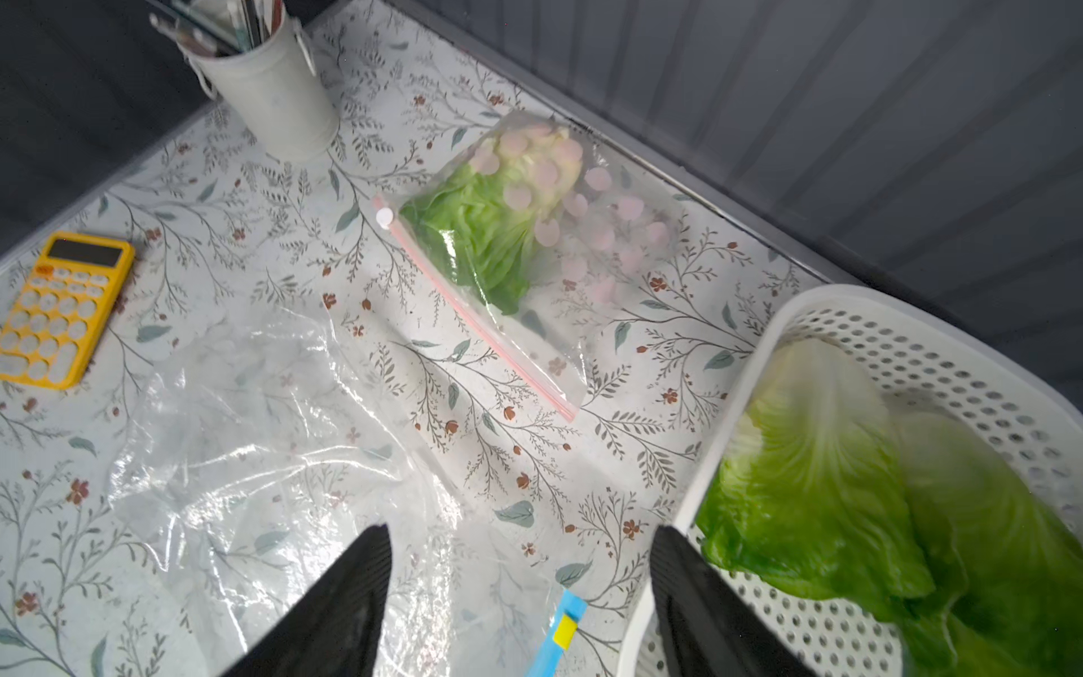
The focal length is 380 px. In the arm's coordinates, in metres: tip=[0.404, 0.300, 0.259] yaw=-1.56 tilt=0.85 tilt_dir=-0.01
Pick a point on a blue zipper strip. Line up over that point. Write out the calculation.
Blue zipper strip: pixel (562, 633)
Where the gripper would land: (519, 514)
Offset right in the image ≈ 0.025 m
Offset up in the image ≈ -0.054 m
Image right, in the arm's axes = (cos(yaw), sin(yaw)) = (cos(-1.56), sin(-1.56)) = (0.011, -1.000)
Image up, in the arm's axes = (-sin(yaw), cos(yaw)) = (1.000, 0.011)
Move = offset right × image right + offset up × image up = 0.025 × (0.011, -1.000) + (-0.054) × (1.000, 0.011) = (-0.054, -0.026) m
Goal = tip + move = (0.404, 0.300) + (-0.054, -0.026) = (0.350, 0.274) m
Length of the move = √((-0.054)² + (-0.026)²) = 0.060 m
Lined up before the move (within 0.02 m)? 0.060 ≥ 0.02, so no
